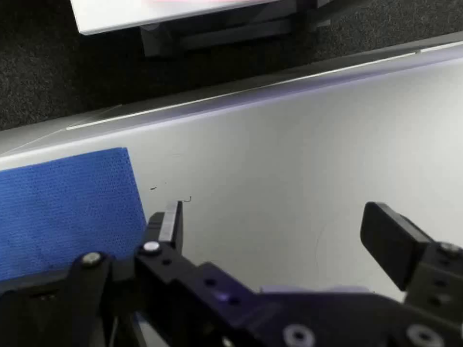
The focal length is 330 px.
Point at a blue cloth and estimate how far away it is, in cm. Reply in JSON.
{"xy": [22, 207], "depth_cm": 32.6}
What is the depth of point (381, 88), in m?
0.309
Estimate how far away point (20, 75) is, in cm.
118.4
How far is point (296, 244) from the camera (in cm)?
34.8
